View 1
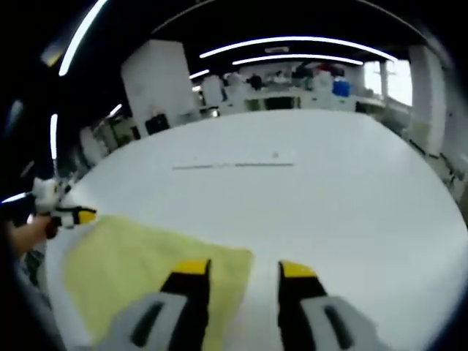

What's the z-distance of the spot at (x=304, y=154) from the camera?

30.3 centimeters

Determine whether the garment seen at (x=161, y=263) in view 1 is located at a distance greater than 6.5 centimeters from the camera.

yes

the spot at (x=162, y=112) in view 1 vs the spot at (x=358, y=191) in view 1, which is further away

the spot at (x=162, y=112) in view 1

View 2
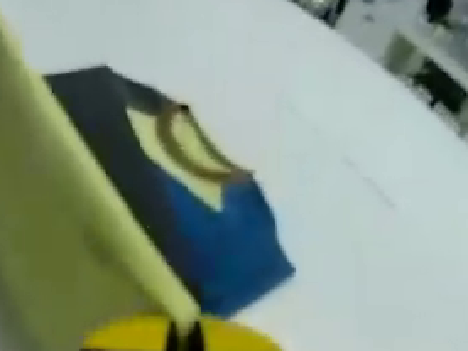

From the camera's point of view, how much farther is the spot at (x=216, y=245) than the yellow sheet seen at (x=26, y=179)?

15.9 centimeters

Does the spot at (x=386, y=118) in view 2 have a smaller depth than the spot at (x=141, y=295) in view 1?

no

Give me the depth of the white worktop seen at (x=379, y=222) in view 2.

44.9 centimeters

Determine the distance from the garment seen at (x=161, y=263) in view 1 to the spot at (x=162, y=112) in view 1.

281.6 centimeters

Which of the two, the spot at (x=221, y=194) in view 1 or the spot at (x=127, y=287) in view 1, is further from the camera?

the spot at (x=221, y=194) in view 1

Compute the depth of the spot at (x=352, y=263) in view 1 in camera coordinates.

11.3 centimeters

